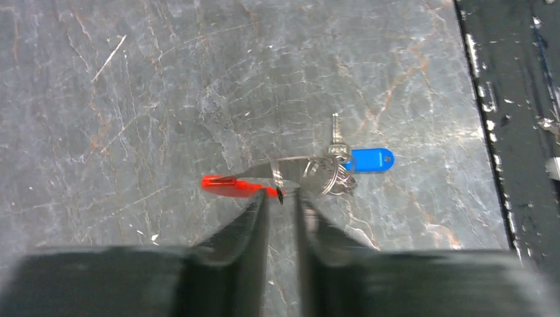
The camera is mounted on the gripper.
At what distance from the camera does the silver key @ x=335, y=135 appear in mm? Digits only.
281
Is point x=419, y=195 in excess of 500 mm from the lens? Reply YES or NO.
NO
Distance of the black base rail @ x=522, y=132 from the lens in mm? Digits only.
259
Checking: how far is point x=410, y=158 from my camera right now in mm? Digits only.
269
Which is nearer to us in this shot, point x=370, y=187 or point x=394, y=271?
point x=394, y=271
